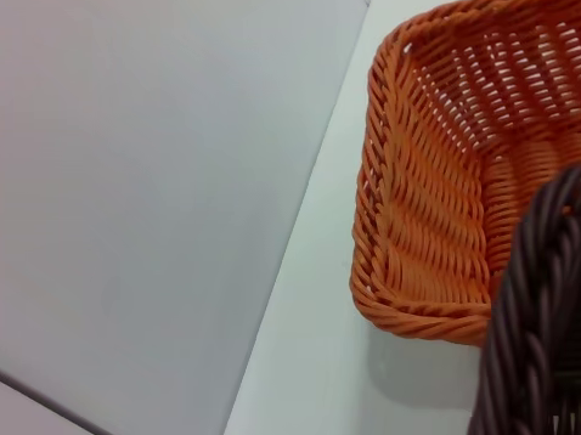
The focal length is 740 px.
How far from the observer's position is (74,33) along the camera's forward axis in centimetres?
39.4

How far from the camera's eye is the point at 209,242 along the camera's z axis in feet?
1.559

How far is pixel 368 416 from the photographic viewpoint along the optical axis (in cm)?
42.2

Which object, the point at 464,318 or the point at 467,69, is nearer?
the point at 464,318

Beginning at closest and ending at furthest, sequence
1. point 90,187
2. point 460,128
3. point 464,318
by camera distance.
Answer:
point 464,318
point 90,187
point 460,128

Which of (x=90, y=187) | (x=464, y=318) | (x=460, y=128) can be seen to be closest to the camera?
(x=464, y=318)

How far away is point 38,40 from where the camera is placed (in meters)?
0.374

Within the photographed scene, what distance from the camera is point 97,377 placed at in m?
0.394

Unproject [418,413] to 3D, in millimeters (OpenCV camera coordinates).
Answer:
(71, 109, 406)

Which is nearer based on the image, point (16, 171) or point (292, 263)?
point (16, 171)

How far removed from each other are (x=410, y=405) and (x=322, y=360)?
0.073 meters

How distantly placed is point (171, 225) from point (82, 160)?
7.4 cm

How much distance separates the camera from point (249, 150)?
516 millimetres

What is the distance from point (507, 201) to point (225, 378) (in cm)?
21.2

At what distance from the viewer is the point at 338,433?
0.427 m

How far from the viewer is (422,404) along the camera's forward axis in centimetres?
40.8

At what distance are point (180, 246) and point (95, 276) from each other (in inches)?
2.72

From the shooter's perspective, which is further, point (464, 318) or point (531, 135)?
point (531, 135)

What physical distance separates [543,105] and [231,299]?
234mm

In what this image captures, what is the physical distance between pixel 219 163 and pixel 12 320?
7.03 inches

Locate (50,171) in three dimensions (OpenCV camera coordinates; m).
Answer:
(-0.120, -0.023, 0.376)

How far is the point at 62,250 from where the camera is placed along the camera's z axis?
1.244ft

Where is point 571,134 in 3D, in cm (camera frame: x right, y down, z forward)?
(17.2, -5.1, 45.5)
